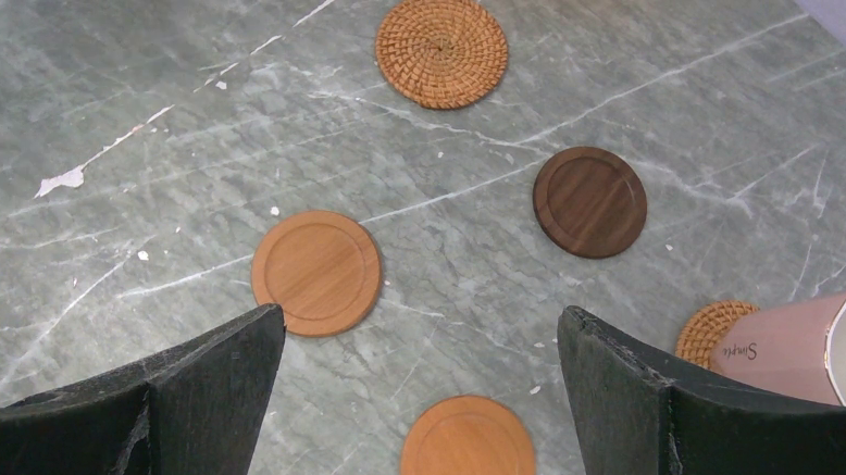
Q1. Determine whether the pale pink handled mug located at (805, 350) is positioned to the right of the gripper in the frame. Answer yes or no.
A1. yes

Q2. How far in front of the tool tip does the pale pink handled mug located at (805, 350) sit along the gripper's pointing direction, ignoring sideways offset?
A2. About 39 mm.

